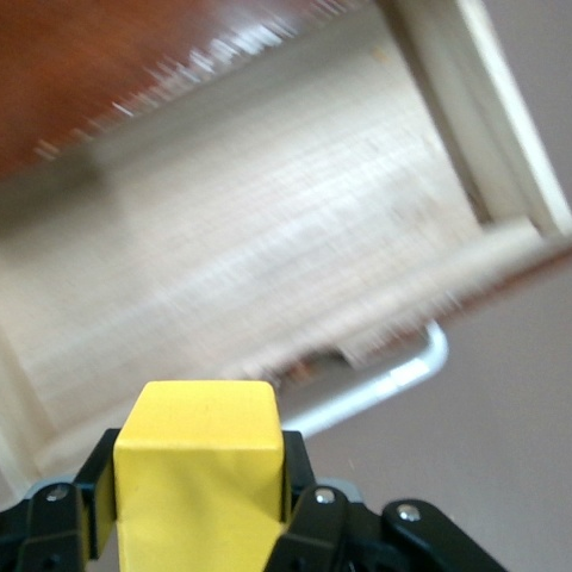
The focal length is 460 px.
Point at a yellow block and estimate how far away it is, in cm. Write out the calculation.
Location: (200, 443)
Edge pixels: (116, 476), (281, 476)
Size in pixels = 281 - 116 = 165 px
Real size ≈ 4.7 cm
Depth = focal length × real size / size in pixels = 460 × 4.7 / 165 = 13.1 cm
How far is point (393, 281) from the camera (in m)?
0.289
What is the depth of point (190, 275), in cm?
28.6
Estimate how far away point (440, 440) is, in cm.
40.4
